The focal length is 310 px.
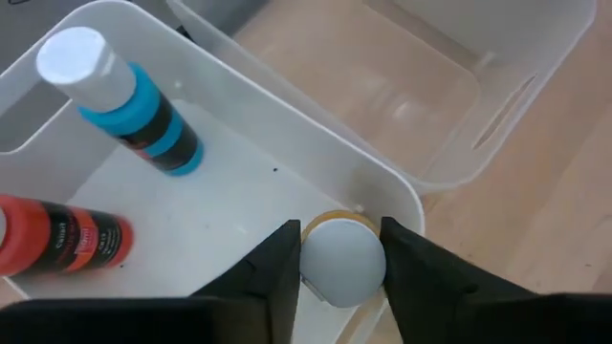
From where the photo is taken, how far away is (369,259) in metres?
0.095

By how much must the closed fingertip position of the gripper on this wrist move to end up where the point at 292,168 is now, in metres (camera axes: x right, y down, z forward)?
(-0.021, -0.024, 0.099)

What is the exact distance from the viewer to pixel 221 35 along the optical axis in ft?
0.756

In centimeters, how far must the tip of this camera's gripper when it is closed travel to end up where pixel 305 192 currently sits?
9.7

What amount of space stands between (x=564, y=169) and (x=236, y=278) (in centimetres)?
23.6

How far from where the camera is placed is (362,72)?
23.0cm

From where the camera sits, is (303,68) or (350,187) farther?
(303,68)

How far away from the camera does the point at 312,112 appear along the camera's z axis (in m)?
0.212

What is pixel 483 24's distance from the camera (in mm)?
207

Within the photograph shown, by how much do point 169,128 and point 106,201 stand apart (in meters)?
0.083

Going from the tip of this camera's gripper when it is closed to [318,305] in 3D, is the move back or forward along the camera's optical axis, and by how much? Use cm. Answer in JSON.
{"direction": "forward", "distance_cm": 7.5}

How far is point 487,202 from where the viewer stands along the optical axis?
0.201 m

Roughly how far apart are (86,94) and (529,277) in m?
0.252

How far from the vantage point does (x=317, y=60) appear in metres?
0.233

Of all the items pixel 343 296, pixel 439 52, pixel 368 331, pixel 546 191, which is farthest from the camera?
pixel 439 52

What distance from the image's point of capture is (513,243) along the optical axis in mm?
194

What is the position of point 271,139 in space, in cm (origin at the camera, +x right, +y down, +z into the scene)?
(-2.3, -2.2, 19.1)

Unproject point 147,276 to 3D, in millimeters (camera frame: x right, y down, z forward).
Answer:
(-100, 63, 192)

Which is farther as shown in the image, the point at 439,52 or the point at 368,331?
the point at 439,52

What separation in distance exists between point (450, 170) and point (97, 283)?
235mm

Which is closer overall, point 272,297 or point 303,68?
point 272,297

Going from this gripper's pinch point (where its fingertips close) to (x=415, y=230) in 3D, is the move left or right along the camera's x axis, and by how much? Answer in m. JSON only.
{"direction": "right", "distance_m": 0.035}

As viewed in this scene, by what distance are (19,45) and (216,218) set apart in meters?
0.224

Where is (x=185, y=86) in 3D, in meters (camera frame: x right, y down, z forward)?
(-0.082, -0.059, 0.204)

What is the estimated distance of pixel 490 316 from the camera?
0.049 meters

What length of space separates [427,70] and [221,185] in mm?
171

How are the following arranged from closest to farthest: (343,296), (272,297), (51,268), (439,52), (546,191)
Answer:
(272,297)
(343,296)
(51,268)
(546,191)
(439,52)
